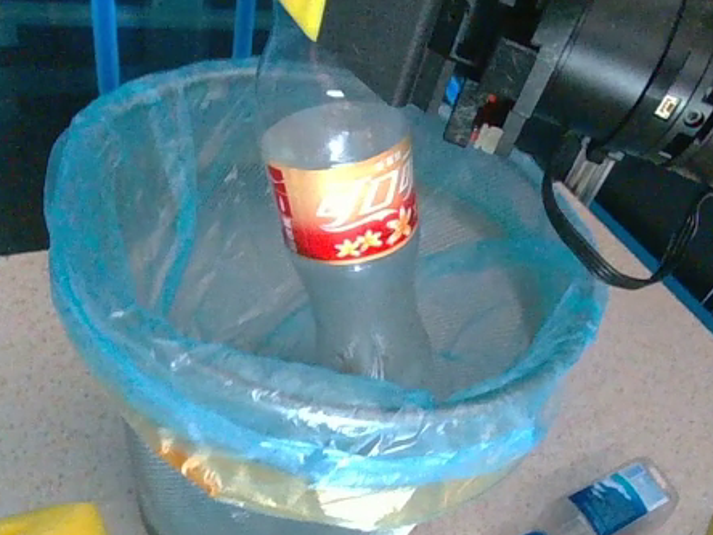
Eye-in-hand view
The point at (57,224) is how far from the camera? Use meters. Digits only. 0.27
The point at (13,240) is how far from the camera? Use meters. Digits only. 0.61
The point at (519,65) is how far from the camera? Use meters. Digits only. 0.18
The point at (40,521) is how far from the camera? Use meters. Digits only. 0.08
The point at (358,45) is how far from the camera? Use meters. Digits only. 0.19
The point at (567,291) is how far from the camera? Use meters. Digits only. 0.30
